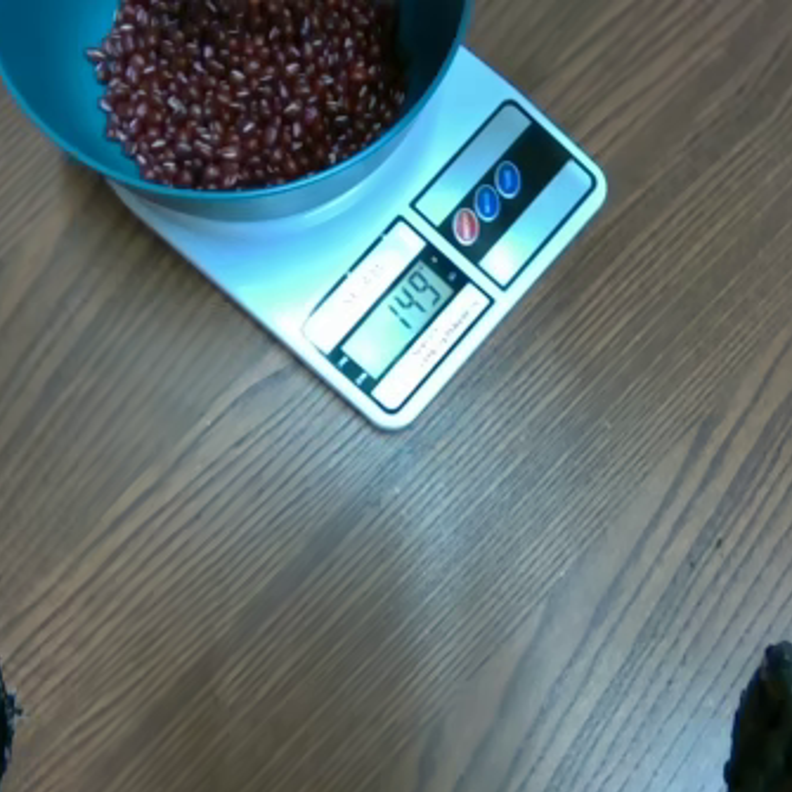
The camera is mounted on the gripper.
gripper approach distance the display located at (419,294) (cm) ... 25.0
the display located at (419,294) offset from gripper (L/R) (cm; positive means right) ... +1.5
